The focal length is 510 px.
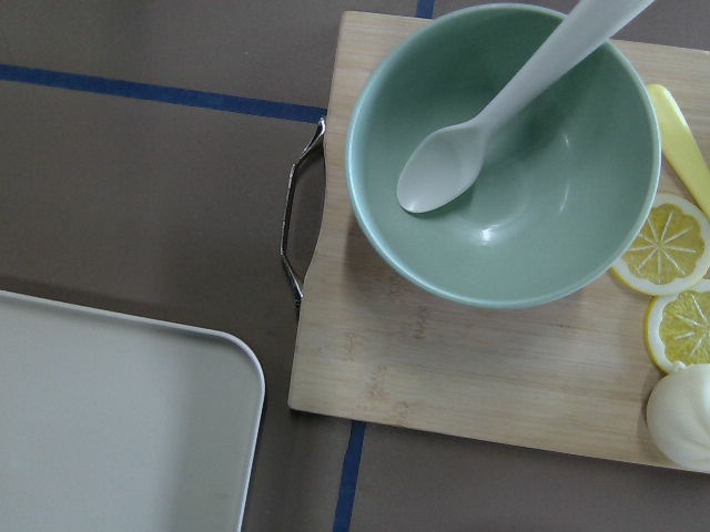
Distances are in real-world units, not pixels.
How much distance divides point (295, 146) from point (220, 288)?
0.10 meters

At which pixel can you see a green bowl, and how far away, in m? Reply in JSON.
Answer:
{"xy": [505, 155], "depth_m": 0.275}

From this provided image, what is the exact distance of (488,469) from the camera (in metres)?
0.31

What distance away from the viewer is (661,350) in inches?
11.42

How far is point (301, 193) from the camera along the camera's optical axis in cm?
31.7

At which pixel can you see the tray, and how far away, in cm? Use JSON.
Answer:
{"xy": [111, 420], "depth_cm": 32.5}

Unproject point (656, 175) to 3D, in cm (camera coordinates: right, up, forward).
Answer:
(12.8, 3.8, 22.0)

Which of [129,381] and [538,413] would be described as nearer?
[538,413]

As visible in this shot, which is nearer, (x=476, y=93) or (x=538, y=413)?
(x=476, y=93)

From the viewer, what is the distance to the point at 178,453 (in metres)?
0.32

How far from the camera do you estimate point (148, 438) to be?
1.062 feet

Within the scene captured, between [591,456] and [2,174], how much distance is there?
15.83 inches

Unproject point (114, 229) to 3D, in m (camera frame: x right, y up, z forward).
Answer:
(-0.153, 0.022, 0.324)

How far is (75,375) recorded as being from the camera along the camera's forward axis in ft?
1.07

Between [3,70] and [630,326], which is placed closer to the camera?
[630,326]

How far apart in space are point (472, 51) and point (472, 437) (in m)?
0.21

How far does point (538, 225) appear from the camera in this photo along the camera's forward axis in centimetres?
26.6

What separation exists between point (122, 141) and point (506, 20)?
236mm

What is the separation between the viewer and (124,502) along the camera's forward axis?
0.33 m

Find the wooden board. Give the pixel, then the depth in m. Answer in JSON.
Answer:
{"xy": [465, 366], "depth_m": 0.299}
